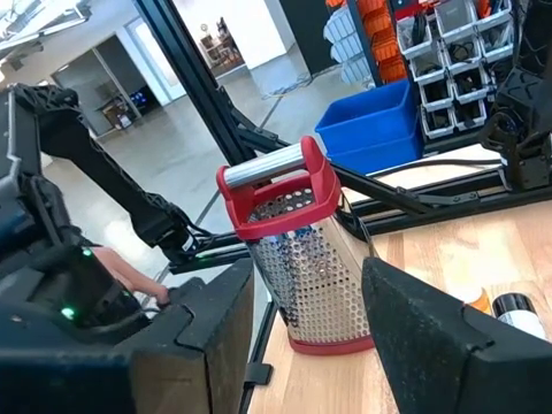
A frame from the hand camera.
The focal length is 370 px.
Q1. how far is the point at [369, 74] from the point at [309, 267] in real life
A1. ~91.9 inches

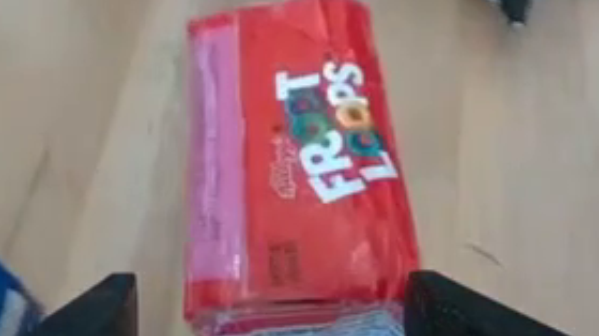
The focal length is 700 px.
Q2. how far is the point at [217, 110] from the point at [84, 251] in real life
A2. ~5.2 inches

